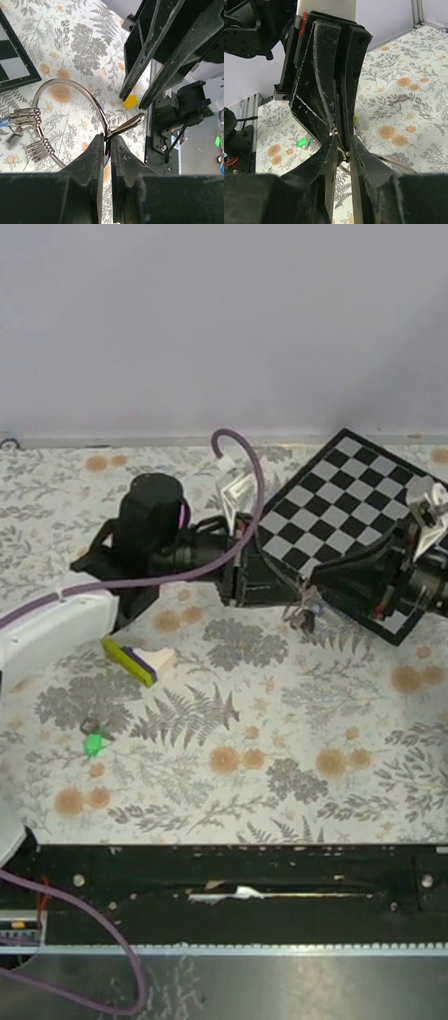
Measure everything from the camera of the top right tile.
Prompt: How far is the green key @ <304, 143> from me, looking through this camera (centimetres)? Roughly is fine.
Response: 53 centimetres

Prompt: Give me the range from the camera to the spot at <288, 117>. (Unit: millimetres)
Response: 637 millimetres

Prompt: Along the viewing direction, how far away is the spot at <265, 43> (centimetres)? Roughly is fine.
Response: 26 centimetres

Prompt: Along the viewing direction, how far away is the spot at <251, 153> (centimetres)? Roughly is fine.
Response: 57 centimetres

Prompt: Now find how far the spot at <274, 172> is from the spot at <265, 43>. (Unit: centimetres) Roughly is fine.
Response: 34 centimetres

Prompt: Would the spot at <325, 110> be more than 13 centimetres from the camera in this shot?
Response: Yes

